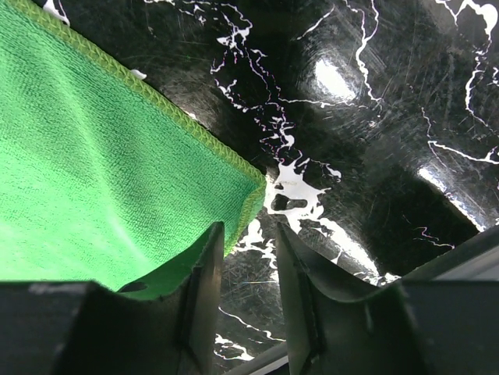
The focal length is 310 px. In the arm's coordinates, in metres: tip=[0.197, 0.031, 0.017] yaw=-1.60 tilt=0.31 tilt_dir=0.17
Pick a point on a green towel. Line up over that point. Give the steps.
Green towel: at (113, 181)
Where the gripper would land: (250, 221)
Error right in the picture ≈ -0.066 m
Error up in the picture ≈ 0.023 m
Picture right, in the arm's axes = (cos(yaw), sin(yaw)) = (cos(-1.60), sin(-1.60)) = (-0.029, -1.000)
Picture up, in the arm's axes = (-sin(yaw), cos(yaw)) = (1.000, -0.029)
Move = error right * picture right + error up * picture up = -0.066 * (-0.029, -1.000) + 0.023 * (1.000, -0.029) = (0.025, 0.065) m
New position = tip + move = (0.197, 0.031) + (0.025, 0.065) = (0.222, 0.096) m
Distance to move = sqrt(0.025^2 + 0.065^2) = 0.070 m
Lined up already (within 0.02 m)? 0.070 >= 0.02, so no
